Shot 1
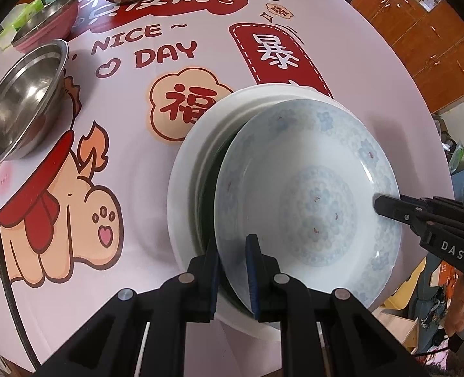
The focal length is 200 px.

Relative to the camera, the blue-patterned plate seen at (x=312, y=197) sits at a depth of fifteen centimetres.
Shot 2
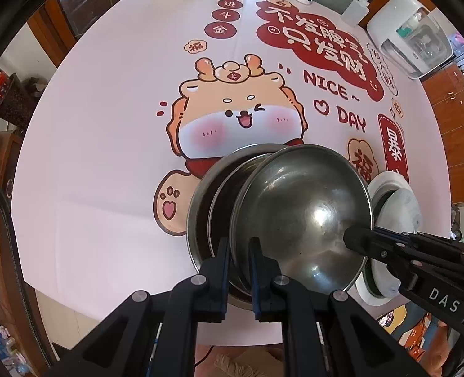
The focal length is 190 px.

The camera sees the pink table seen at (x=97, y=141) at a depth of nineteen centimetres.
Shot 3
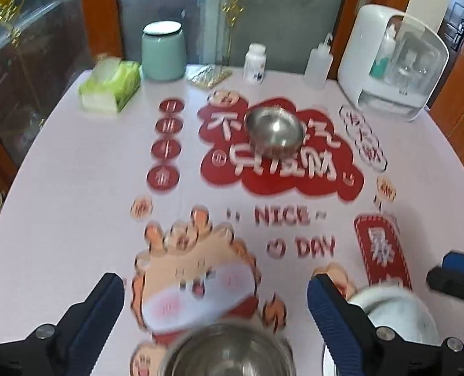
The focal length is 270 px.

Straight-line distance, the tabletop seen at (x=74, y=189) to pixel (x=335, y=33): seventy-seven centimetres.
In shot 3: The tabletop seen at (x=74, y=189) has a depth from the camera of forty-one centimetres.
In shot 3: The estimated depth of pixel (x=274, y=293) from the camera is thirty-five centimetres.
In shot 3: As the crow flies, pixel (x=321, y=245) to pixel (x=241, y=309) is sixteen centimetres.
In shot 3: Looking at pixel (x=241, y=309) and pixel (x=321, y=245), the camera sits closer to pixel (x=241, y=309).
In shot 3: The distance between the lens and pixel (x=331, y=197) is forty-seven centimetres.
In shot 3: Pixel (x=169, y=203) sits forty-two centimetres from the camera.
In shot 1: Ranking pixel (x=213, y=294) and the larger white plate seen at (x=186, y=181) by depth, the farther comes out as the larger white plate seen at (x=186, y=181).
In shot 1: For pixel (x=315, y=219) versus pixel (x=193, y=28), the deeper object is pixel (x=193, y=28).
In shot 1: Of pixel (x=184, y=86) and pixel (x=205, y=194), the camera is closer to pixel (x=205, y=194).
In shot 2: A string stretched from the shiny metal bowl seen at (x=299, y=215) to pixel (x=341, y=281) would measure six centimetres.
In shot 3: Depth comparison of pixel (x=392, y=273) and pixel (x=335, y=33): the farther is pixel (x=335, y=33).
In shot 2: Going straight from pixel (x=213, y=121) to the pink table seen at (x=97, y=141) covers fifteen centimetres.
